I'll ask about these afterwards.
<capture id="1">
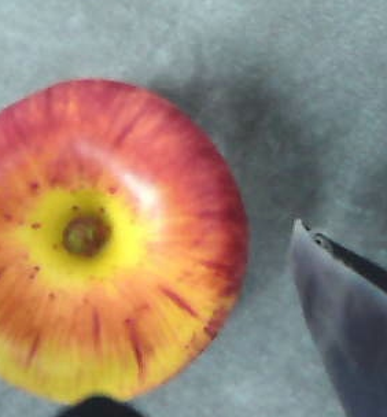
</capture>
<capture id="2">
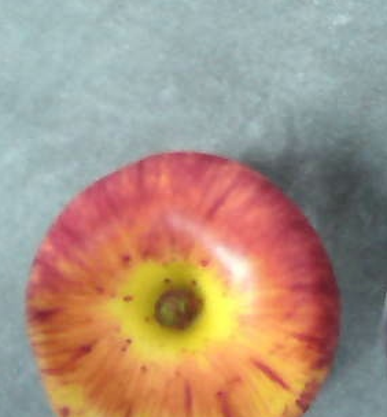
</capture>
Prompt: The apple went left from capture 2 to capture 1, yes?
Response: Yes.

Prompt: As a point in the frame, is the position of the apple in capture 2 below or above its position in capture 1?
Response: Below.

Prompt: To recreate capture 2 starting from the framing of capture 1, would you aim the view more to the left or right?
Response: Left.

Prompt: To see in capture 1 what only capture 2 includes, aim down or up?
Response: Up.

